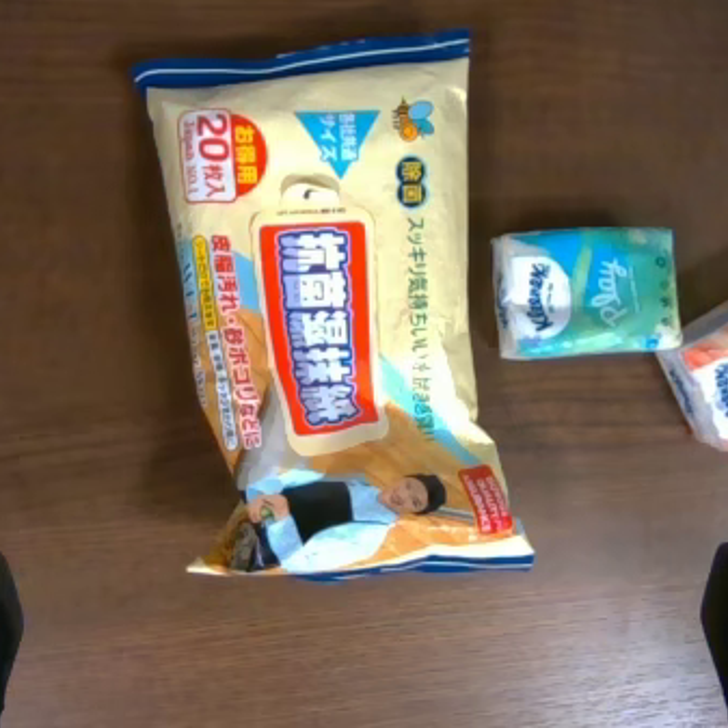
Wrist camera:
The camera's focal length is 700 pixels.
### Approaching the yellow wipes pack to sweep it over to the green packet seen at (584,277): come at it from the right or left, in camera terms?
left

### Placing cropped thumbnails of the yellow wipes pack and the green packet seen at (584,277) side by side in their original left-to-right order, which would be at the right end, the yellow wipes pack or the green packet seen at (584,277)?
the green packet

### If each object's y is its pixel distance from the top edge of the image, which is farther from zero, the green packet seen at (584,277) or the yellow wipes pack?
the green packet

